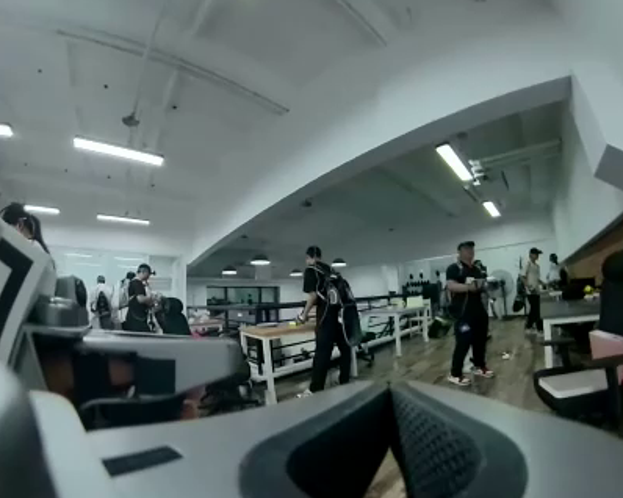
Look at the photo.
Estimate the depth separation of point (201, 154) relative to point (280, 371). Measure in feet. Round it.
Approximately 4ft.
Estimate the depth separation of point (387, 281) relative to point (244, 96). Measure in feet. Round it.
Approximately 7ft.
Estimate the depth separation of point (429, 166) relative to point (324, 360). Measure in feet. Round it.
Approximately 4ft.
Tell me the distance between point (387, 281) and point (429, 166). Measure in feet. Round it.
Best guess: 8ft.
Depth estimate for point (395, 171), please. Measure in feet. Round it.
I'd estimate 13ft.
